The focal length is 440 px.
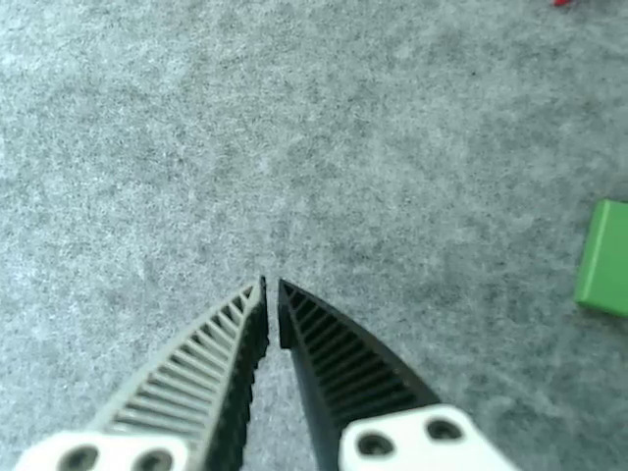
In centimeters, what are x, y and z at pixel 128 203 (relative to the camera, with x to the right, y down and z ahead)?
(-6.9, -1.3, 16.7)

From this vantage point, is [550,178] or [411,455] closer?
[411,455]

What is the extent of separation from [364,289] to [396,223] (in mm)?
25

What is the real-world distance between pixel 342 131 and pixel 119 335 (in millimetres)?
109

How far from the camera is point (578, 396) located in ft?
0.45

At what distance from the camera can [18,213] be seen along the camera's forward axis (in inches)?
6.80

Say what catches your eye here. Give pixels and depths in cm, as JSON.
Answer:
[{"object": "grey carpet", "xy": [197, 118], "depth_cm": 16.8}]

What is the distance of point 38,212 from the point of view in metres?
0.17

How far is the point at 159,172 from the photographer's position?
167 mm

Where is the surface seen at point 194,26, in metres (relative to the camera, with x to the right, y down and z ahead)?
(-0.046, -0.083, 0.173)

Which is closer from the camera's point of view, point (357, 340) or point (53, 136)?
point (357, 340)

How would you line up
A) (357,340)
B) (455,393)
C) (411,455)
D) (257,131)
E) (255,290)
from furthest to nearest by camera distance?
(257,131) > (455,393) > (255,290) > (357,340) > (411,455)

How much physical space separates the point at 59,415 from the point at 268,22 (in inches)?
6.44

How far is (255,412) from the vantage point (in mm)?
149

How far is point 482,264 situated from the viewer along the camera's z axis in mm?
145

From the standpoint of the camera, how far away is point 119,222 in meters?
0.17

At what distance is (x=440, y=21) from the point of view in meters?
0.16
